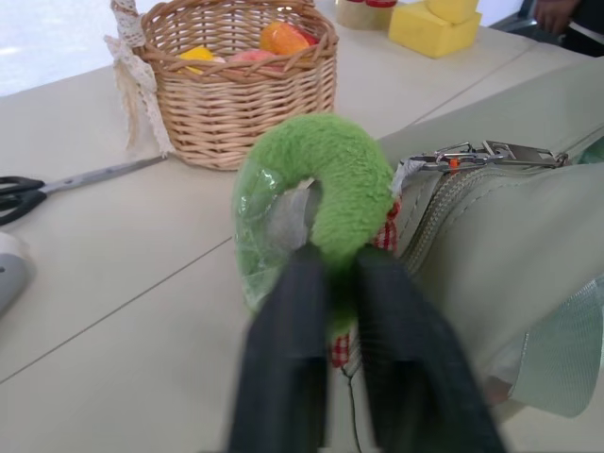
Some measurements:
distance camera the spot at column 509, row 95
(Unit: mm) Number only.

153

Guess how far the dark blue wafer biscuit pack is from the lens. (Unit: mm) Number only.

Dark blue wafer biscuit pack not found.

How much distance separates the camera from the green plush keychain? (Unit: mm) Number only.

98

